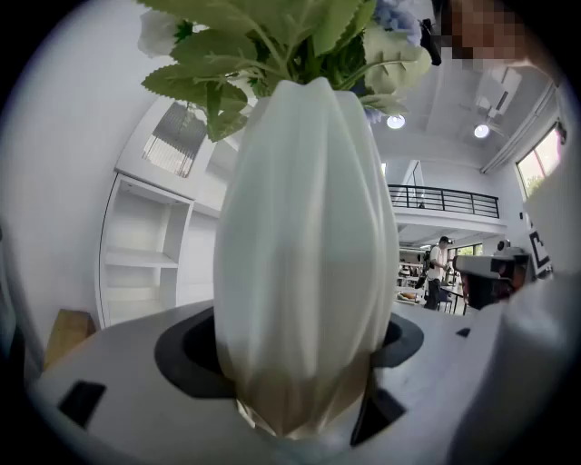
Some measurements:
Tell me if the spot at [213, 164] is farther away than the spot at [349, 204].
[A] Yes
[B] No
A

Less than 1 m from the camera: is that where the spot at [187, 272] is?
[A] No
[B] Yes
B

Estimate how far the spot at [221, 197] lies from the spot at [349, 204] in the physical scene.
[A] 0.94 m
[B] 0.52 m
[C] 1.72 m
A

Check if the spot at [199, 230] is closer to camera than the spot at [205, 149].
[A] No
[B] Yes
A

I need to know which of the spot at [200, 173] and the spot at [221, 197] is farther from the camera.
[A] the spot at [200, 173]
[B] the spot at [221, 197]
B

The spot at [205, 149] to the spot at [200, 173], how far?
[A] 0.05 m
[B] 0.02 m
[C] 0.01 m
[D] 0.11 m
D

